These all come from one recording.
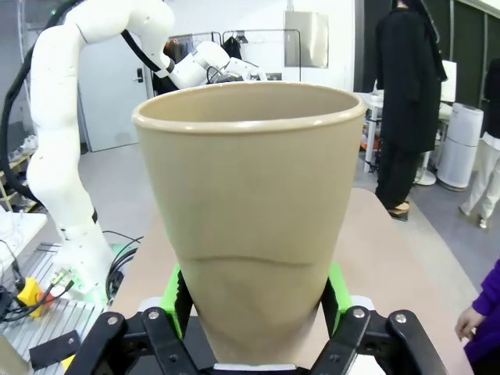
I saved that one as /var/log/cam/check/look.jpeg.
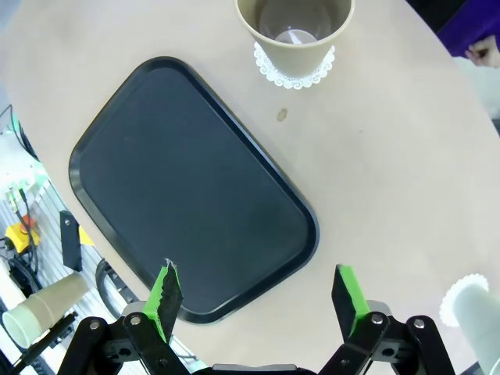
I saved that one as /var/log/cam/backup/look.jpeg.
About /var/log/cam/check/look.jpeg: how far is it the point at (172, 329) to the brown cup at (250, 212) Roughly 54 millimeters.
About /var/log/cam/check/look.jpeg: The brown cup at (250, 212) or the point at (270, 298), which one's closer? That would be the brown cup at (250, 212).
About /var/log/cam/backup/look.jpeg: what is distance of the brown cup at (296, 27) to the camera 290 millimeters, roughly.
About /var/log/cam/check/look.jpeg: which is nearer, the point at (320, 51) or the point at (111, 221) The point at (111, 221) is the nearer one.
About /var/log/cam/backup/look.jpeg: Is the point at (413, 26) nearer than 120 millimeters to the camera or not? No
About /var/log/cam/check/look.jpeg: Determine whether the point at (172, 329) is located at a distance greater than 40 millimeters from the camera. Yes
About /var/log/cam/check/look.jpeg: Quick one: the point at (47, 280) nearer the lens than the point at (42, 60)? No
